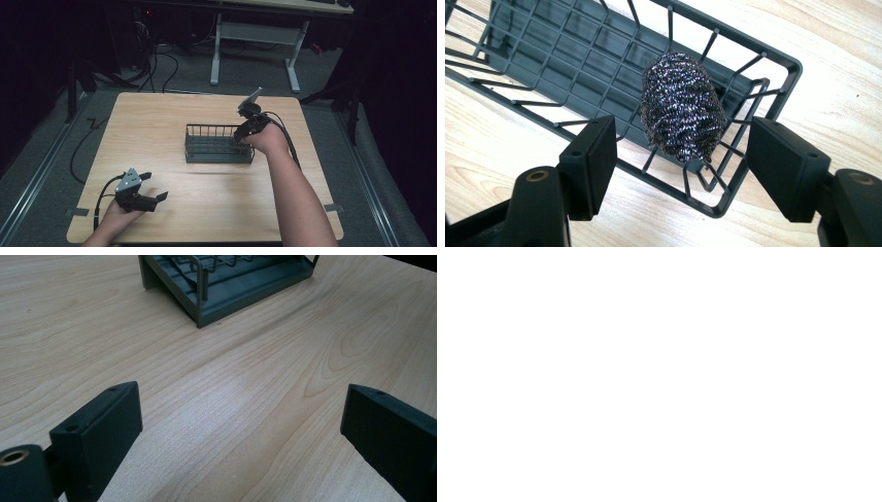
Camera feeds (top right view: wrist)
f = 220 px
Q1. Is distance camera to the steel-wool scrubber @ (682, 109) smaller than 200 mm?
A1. yes

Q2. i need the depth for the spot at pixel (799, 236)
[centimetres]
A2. ~21.4 cm

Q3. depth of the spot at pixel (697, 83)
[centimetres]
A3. ~12.7 cm

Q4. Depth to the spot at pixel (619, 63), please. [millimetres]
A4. ~179 mm

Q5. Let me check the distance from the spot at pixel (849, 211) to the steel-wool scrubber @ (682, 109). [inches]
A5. ~3.3 in

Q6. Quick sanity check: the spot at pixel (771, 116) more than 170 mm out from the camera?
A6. no

